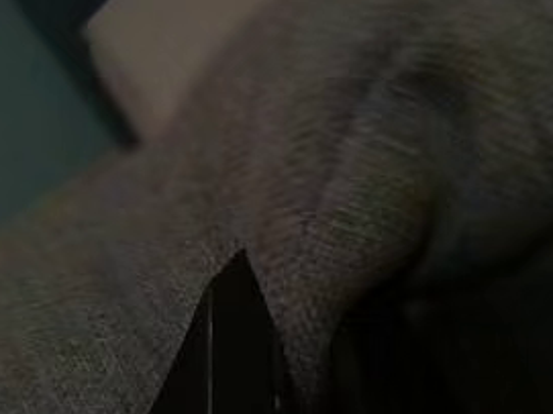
Query: Depth of the spot at pixel (525, 7) from the viewer? [centimetres] Just the number.
Result: 8.4
Query: how far the spot at pixel (337, 262) from the spot at pixel (525, 7)
[centimetres] Just the number.
Result: 3.2
Query: Camera distance of the spot at pixel (352, 174)? [centimetres] Just the number.
Result: 8.6
